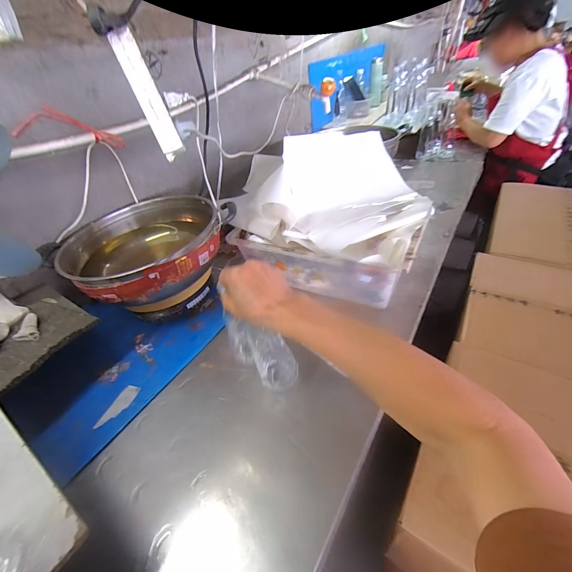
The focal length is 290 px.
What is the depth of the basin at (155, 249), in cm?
67.7
